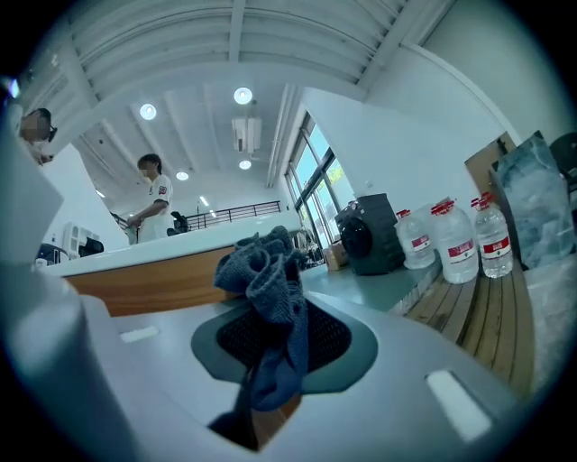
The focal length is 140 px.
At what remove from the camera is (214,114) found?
372.2 centimetres

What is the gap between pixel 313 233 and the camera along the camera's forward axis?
189.76 inches

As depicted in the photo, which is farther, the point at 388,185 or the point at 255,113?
the point at 255,113

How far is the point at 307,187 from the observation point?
14.814 feet

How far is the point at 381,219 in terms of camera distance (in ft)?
4.33

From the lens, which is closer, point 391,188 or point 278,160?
point 391,188

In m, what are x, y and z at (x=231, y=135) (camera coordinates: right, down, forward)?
(-2.426, -3.768, 4.793)

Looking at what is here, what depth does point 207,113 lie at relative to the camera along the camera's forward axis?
367.2 centimetres

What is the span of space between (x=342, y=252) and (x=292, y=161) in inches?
181.42

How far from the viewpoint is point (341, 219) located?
5.555 feet

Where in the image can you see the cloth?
(268,293)

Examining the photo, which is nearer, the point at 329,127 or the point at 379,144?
the point at 379,144

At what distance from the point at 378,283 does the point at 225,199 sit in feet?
23.59

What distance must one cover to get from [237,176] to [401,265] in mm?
7696

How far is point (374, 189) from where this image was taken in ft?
6.49

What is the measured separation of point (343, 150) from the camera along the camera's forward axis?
2398 millimetres

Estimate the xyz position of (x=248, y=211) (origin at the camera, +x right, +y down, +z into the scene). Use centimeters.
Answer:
(-212.5, -76.6, 681.6)

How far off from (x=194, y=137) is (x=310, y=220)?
5.95m
